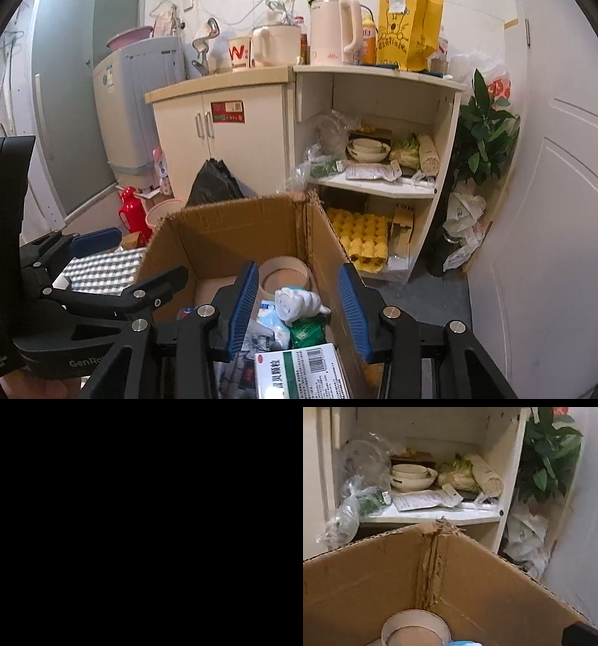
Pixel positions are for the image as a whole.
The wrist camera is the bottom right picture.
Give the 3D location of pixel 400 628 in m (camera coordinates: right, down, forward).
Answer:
(-0.063, 0.130, 0.322)

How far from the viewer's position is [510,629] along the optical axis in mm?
260

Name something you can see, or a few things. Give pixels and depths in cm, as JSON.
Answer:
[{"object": "cardboard box", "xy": [504, 591], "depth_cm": 25.7}]

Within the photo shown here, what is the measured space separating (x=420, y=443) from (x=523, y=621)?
86.5 centimetres

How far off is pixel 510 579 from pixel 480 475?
0.619 meters

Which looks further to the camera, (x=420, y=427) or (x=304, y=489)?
(x=420, y=427)

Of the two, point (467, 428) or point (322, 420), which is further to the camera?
point (467, 428)

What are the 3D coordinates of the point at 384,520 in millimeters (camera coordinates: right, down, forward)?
(-171, -19, 694)

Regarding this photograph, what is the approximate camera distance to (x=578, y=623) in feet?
0.383

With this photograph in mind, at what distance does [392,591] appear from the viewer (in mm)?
289

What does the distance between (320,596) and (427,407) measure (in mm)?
881

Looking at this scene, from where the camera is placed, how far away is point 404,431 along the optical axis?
0.958 metres

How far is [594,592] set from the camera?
32.09 inches

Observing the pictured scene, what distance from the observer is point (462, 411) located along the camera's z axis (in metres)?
0.959

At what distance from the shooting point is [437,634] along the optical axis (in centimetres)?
32.7

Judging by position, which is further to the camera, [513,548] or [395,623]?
[513,548]

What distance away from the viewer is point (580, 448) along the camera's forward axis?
884mm

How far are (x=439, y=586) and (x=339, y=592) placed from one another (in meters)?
0.128
